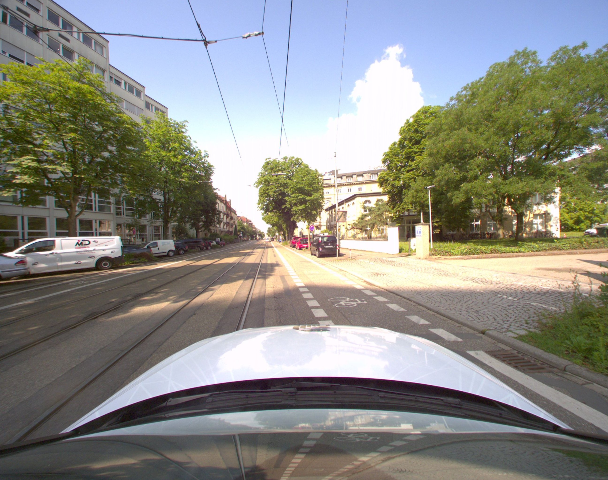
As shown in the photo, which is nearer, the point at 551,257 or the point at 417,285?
the point at 417,285

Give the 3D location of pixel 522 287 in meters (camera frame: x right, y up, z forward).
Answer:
(5.71, -1.29, 6.06)

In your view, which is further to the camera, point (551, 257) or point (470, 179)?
point (470, 179)

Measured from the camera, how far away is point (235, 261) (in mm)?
15655

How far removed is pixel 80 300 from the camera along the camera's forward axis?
19.9ft

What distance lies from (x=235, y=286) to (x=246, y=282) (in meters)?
0.76

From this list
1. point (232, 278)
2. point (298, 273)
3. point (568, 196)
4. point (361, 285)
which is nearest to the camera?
point (361, 285)

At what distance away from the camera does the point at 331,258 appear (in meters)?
16.2

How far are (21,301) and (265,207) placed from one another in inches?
1524

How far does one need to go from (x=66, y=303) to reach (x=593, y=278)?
11.0m

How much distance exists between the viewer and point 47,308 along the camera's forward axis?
5344 millimetres

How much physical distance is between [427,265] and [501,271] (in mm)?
2768

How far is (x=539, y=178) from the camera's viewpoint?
14871 millimetres

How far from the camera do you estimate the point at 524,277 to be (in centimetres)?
723

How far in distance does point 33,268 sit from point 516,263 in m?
21.4

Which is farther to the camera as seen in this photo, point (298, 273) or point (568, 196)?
point (568, 196)

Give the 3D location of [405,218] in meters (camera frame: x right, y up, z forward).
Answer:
(14.23, 2.94, 33.16)

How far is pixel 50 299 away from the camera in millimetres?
6290

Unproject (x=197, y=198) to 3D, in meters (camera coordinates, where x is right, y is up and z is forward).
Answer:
(-15.68, 5.64, 32.16)

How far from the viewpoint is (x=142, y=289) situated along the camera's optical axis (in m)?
7.15

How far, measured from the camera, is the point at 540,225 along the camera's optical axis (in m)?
30.6

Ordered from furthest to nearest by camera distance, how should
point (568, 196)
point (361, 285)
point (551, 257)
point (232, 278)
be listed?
1. point (568, 196)
2. point (551, 257)
3. point (232, 278)
4. point (361, 285)

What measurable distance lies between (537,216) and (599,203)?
1820 cm
